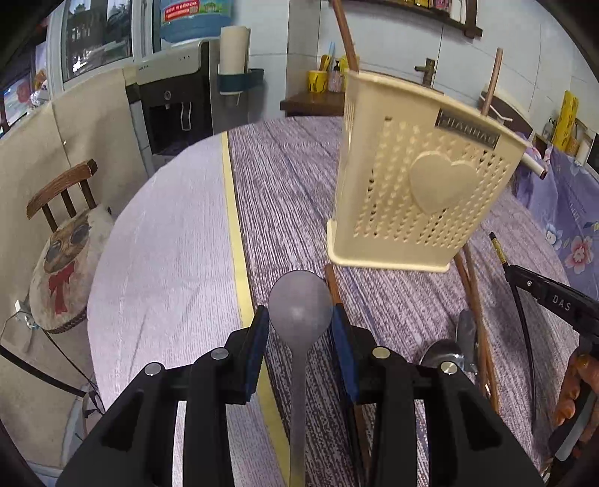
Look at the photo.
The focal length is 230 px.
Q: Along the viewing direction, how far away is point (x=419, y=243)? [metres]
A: About 0.178 metres.
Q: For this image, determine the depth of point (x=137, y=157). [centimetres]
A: About 67.4 centimetres.
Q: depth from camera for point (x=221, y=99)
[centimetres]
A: About 59.7 centimetres.
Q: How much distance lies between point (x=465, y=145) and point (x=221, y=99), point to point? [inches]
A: About 29.4 inches.
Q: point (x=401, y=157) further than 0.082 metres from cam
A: Yes.
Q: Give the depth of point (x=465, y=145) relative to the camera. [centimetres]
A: About 10.6 centimetres.
